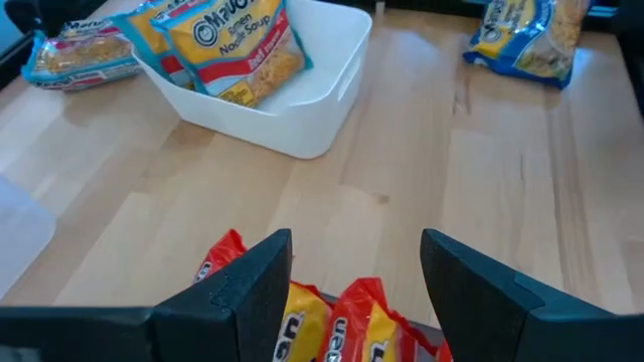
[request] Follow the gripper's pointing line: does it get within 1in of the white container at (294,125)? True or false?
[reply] False
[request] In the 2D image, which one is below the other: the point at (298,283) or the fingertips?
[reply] The point at (298,283)
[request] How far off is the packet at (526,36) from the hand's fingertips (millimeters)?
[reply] 374mm
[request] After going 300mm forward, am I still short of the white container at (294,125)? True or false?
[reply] False
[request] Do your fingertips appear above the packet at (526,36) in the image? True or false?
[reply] False
